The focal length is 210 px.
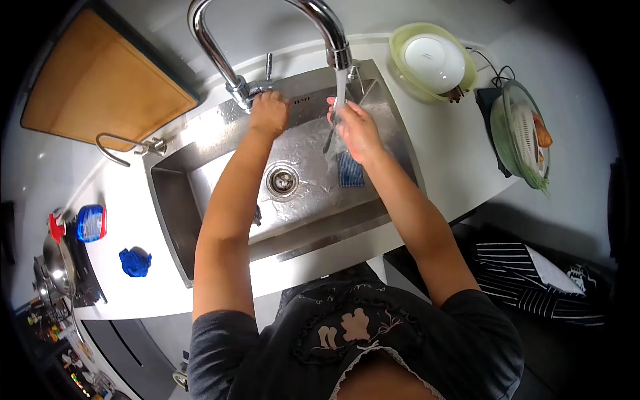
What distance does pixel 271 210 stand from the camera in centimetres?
69.3

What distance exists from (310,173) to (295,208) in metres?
0.127

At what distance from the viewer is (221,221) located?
240mm

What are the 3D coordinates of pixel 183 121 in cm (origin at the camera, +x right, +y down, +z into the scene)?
(-35.8, -24.7, 44.9)

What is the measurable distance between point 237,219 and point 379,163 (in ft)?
0.778

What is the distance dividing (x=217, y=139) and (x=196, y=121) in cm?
16.8

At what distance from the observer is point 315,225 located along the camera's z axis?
70.5 cm

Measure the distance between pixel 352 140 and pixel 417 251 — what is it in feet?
0.712

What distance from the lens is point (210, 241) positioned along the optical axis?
0.227m

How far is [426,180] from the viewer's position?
1.607 feet

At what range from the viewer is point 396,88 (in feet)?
1.483

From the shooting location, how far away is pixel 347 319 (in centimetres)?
28.8

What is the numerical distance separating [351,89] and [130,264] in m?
0.955

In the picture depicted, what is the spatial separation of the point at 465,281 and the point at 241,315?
0.294m

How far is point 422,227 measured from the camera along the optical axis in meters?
0.289

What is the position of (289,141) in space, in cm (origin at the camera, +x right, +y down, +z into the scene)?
(-7.6, -23.2, 67.0)

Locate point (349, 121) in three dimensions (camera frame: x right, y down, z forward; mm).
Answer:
(64, -149, 320)

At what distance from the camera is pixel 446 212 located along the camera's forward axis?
50.4 centimetres
